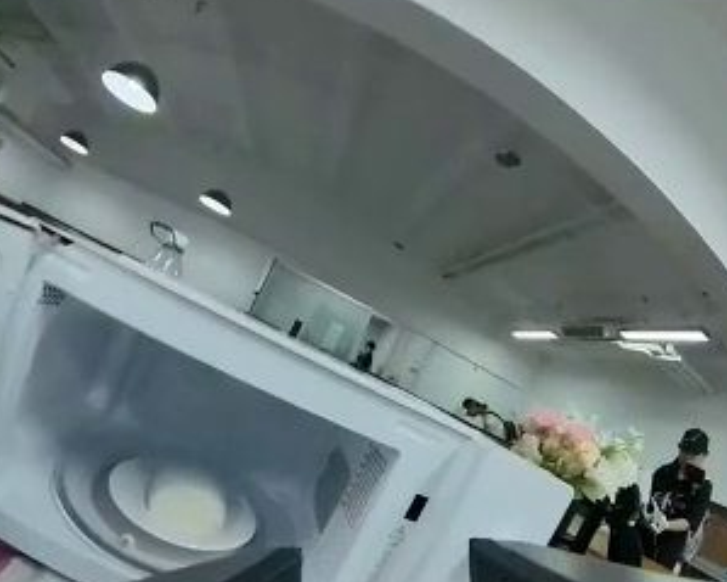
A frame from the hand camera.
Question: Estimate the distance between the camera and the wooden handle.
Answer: I don't see the wooden handle anywhere in the frame.

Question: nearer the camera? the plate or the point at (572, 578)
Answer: The point at (572, 578)

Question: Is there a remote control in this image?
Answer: No

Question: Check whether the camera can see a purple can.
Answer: No

